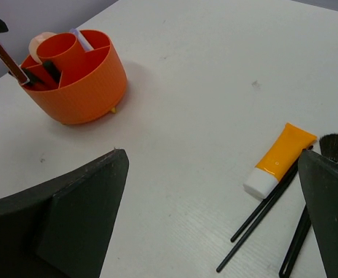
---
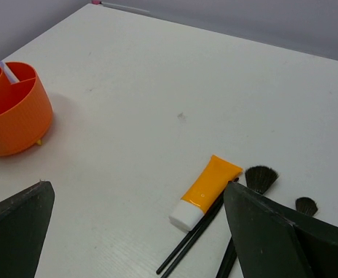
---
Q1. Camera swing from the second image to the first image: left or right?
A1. Left.

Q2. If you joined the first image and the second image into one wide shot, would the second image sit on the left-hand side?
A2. No.

